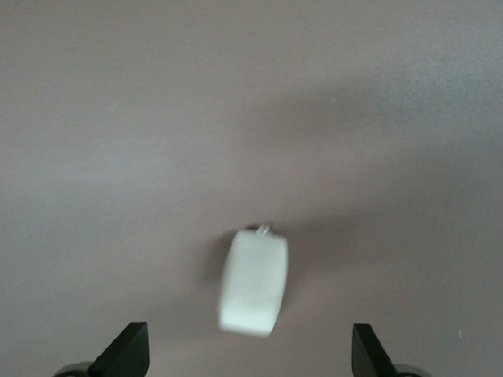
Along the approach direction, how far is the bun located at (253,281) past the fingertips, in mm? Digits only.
46
